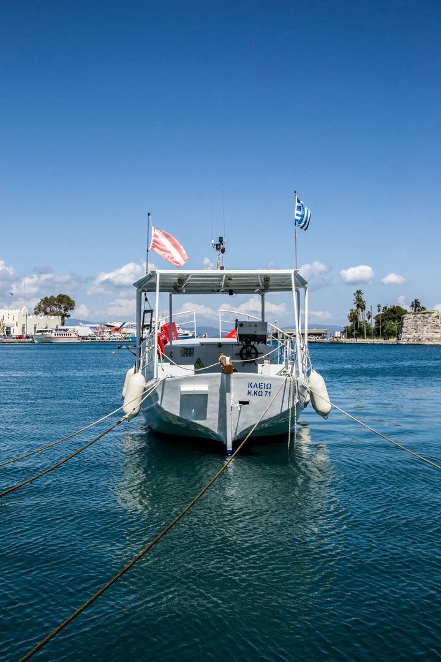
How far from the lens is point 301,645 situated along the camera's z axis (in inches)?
189

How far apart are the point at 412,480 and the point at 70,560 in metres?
7.34

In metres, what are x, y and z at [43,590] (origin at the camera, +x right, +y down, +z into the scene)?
(-2.19, 3.20, 5.77)

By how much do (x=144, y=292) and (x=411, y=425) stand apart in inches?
410

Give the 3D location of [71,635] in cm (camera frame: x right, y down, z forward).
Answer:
(-159, 325, 498)

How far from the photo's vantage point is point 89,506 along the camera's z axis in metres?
8.73

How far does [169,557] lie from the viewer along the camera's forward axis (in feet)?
21.6

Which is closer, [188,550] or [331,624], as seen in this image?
[331,624]

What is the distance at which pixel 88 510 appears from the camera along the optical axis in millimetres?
8492

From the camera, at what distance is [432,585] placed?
5.87m

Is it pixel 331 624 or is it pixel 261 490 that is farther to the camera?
pixel 261 490

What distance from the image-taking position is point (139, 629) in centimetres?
502

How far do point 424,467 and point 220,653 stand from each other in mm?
8316

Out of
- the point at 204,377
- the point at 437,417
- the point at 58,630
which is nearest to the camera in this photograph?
the point at 58,630

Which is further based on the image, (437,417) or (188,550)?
(437,417)

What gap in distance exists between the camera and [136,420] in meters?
18.4

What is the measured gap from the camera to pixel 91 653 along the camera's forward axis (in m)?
4.66

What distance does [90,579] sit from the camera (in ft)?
19.7

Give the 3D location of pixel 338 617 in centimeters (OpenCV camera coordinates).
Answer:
(131, 319, 521)

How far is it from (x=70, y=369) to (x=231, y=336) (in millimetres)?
34181

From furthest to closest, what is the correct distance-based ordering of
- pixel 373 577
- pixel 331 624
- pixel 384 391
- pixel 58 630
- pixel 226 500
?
pixel 384 391
pixel 226 500
pixel 373 577
pixel 331 624
pixel 58 630

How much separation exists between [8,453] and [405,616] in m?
10.9

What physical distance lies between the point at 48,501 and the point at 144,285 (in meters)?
7.02
